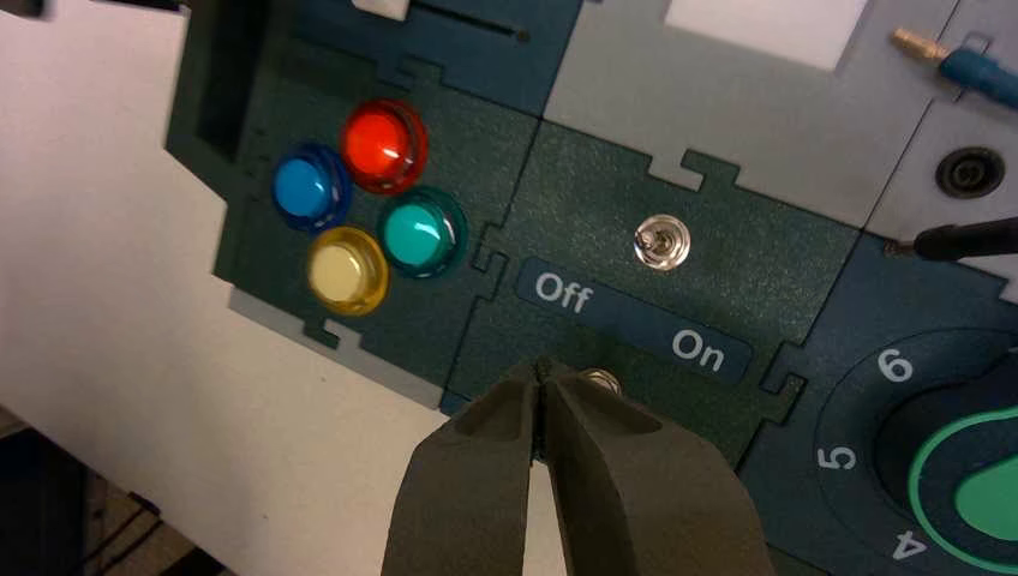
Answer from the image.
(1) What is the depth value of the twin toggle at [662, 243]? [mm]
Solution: 158 millimeters
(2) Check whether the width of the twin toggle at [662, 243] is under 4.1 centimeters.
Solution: yes
